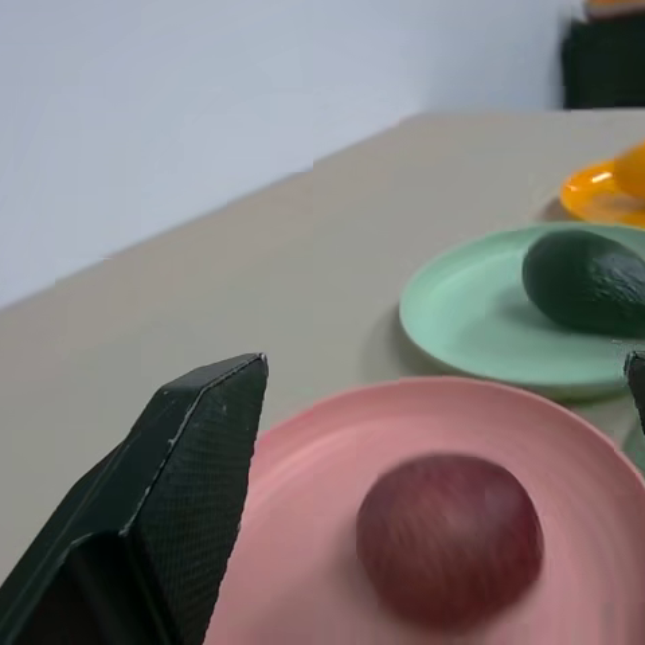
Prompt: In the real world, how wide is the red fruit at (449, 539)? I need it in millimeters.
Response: 60 millimeters.

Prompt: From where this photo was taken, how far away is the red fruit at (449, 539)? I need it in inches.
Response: 6.5 inches.

